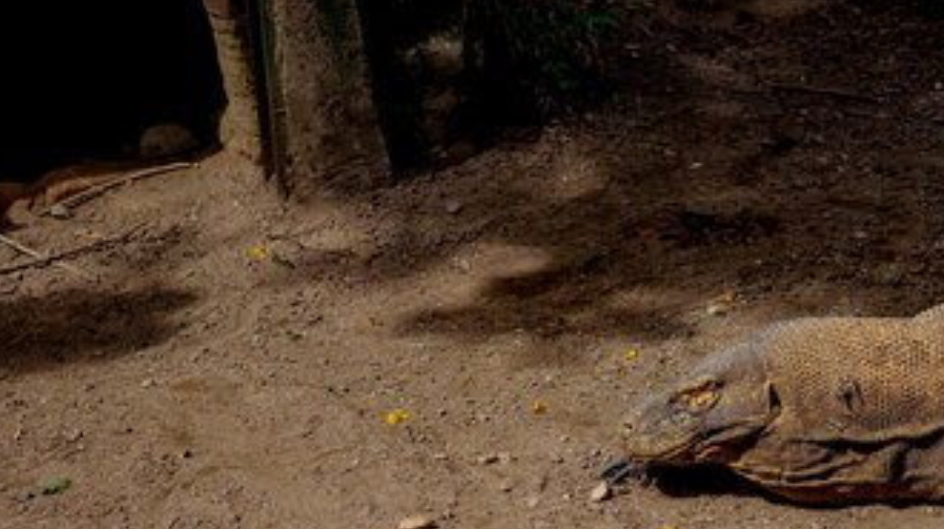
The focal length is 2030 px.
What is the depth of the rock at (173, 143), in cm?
792.6
